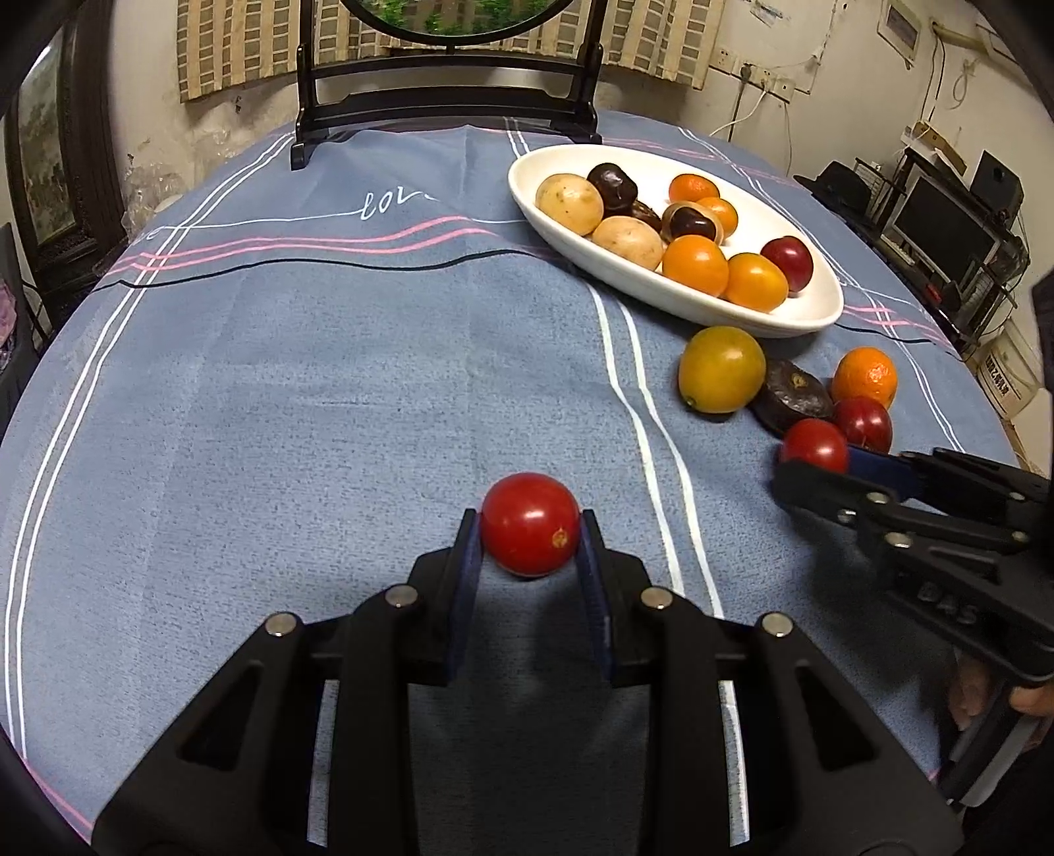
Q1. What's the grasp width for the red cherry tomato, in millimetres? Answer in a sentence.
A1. The real width of the red cherry tomato is roughly 28 mm.

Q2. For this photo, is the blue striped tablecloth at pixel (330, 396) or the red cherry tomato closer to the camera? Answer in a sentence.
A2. When the blue striped tablecloth and the red cherry tomato are compared by distance to the camera, the closer is the red cherry tomato.

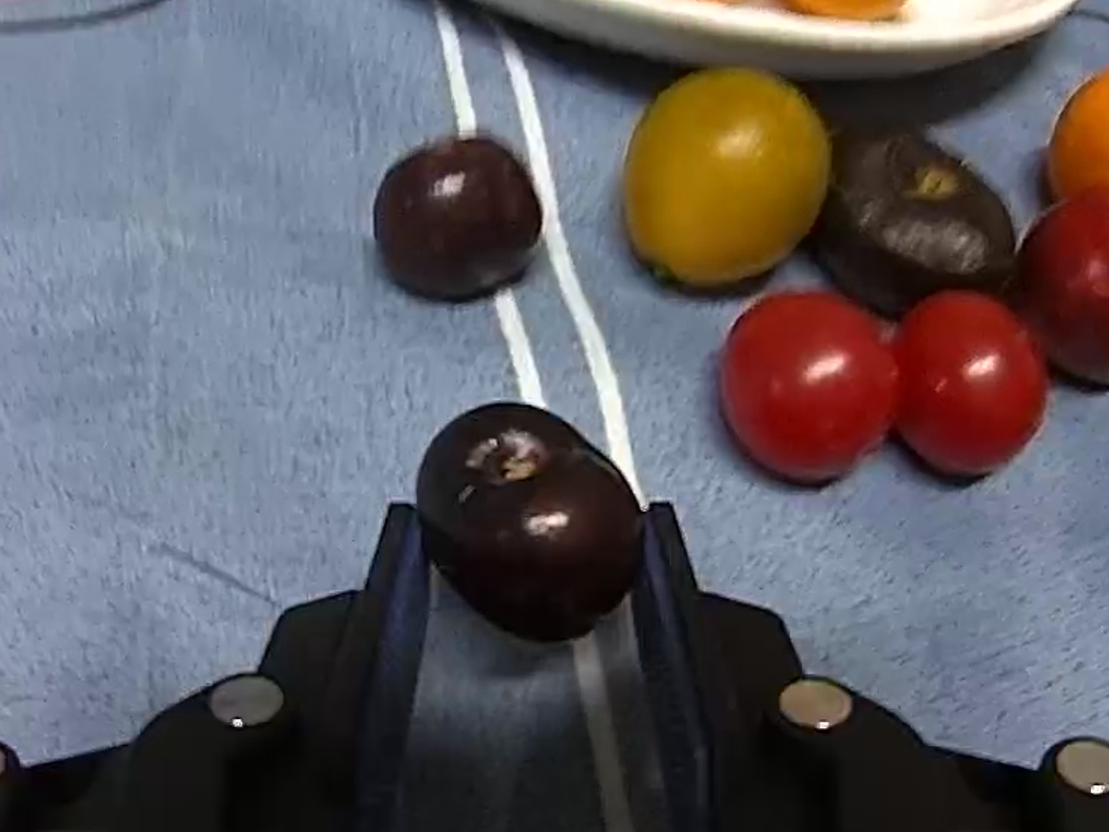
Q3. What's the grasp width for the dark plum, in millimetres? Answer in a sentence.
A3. The real width of the dark plum is roughly 31 mm.

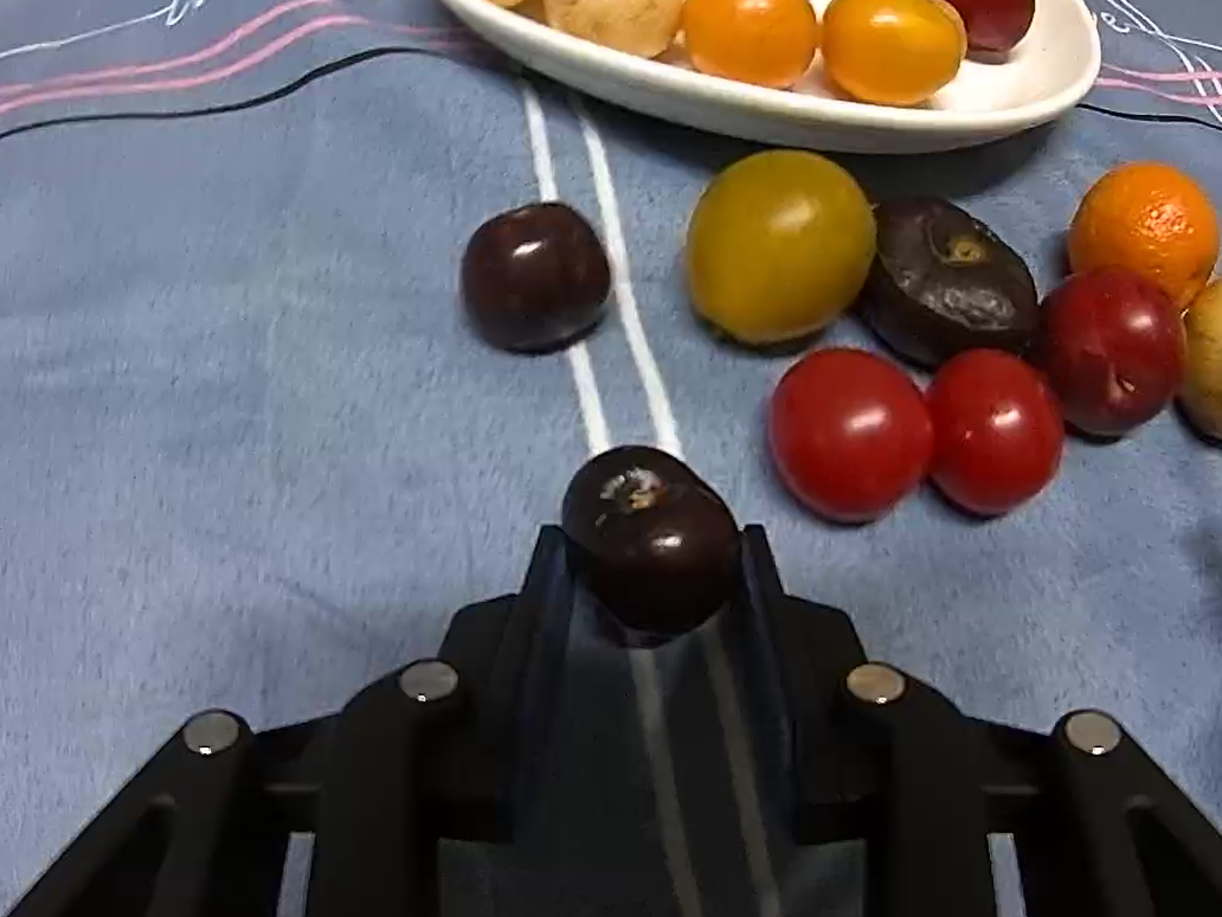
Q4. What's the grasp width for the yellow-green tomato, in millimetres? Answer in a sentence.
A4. The real width of the yellow-green tomato is roughly 40 mm.

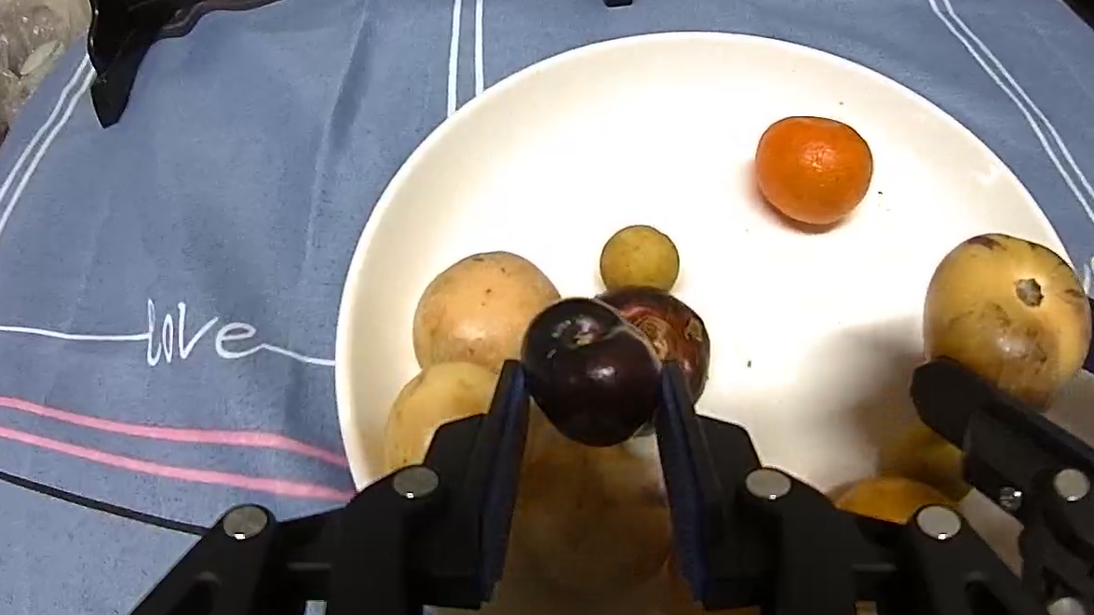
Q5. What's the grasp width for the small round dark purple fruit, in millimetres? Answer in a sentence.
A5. The real width of the small round dark purple fruit is roughly 25 mm.

